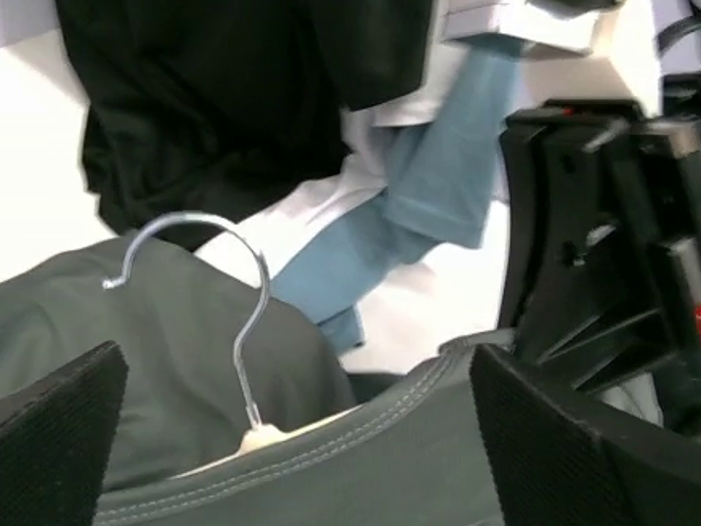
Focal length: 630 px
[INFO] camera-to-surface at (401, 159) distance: 54cm.
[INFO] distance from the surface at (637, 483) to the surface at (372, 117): 50cm.
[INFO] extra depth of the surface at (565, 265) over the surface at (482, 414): 9cm.
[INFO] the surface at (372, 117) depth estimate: 55cm.
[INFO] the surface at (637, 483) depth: 8cm.
